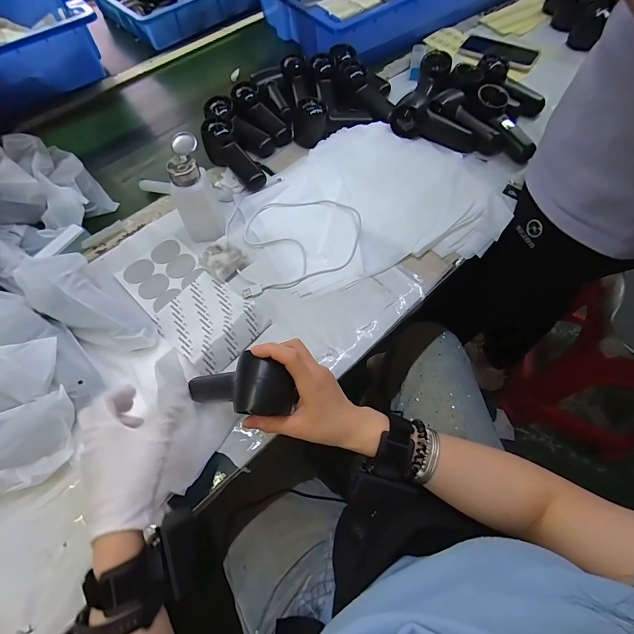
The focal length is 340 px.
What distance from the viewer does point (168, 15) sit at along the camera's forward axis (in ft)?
2.968

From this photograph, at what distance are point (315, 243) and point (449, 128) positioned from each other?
347mm

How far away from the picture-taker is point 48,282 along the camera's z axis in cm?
43.6

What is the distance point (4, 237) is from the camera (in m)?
0.530

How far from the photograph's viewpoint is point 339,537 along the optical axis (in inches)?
16.51

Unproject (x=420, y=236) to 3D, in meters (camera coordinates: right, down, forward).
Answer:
(0.164, -0.127, 0.540)

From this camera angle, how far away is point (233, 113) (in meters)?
0.666

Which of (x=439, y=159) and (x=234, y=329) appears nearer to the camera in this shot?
(x=234, y=329)

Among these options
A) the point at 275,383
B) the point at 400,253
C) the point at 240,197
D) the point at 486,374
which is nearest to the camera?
the point at 275,383

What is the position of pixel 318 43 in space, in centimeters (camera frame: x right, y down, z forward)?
(0.4, -67.4, 84.2)

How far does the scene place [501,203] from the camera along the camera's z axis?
0.560 meters

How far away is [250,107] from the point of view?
27.40 inches

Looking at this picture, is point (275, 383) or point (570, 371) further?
point (570, 371)

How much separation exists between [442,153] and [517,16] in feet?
2.562

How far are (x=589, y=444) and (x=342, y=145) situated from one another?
4.077 feet

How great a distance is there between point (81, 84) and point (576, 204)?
3.556ft

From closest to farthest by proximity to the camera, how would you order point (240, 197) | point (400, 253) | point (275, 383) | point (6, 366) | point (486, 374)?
point (275, 383)
point (6, 366)
point (400, 253)
point (240, 197)
point (486, 374)

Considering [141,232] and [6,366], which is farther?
[141,232]

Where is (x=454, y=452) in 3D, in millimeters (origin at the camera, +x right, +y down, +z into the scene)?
(149, 147, 371)

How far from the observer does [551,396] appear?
1101 millimetres

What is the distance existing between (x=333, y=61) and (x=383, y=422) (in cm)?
73.5

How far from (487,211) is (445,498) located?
1.431 ft

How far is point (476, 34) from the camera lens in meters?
0.947
